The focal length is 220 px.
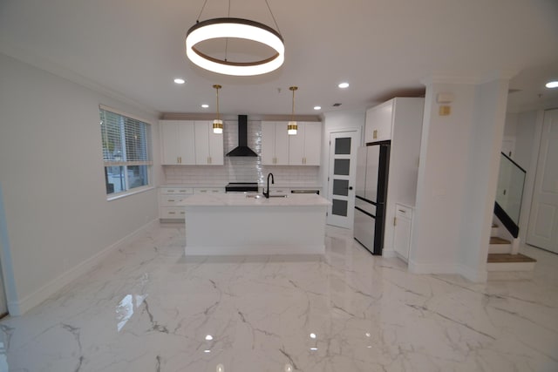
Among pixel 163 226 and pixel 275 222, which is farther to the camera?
pixel 163 226

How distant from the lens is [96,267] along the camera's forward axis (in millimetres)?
3000

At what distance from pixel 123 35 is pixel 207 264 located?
8.93ft

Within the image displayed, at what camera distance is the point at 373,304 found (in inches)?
90.4

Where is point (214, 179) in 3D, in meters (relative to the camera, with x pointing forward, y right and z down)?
(5.50, -1.63, -0.17)

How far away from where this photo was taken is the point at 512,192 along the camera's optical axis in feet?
12.6

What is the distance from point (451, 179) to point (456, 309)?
5.00 ft

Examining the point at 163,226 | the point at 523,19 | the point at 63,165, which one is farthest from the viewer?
the point at 163,226

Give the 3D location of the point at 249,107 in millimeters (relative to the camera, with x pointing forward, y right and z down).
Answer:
(4449, -592, -1590)

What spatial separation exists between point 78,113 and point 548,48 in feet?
16.6

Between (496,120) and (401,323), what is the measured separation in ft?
8.09

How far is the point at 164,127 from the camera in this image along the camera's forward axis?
500 cm

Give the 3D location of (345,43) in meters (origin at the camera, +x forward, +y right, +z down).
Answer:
(1.92, 0.58, -1.25)

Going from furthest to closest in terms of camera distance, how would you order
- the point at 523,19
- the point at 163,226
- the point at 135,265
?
the point at 163,226, the point at 135,265, the point at 523,19

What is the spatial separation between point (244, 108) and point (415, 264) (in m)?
4.00

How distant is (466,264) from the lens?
2.83 meters

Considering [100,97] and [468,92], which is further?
[100,97]

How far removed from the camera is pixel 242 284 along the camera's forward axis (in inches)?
104

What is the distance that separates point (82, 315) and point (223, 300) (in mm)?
1310

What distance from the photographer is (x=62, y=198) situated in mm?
2561

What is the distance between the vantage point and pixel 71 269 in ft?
8.73

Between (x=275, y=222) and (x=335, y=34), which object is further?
(x=275, y=222)

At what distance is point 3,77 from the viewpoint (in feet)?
6.50
